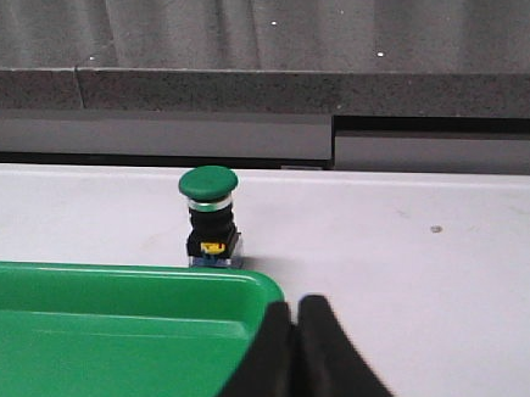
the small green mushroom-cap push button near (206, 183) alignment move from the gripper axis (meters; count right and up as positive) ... -0.06, -0.06
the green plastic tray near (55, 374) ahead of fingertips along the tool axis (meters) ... 0.18
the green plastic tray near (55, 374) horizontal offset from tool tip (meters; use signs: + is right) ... -0.14
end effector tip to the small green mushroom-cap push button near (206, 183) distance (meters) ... 0.27
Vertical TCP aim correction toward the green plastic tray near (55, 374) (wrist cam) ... down
